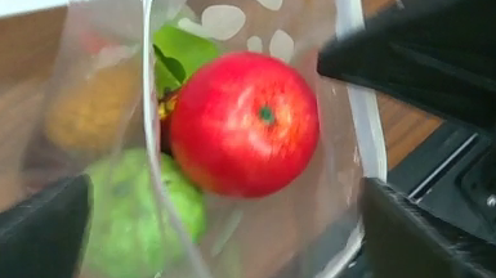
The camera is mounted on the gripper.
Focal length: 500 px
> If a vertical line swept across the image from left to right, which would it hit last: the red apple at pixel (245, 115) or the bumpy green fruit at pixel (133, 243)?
The red apple.
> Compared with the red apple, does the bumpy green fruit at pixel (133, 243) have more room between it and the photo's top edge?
Yes.
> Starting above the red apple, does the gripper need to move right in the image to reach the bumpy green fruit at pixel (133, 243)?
No.
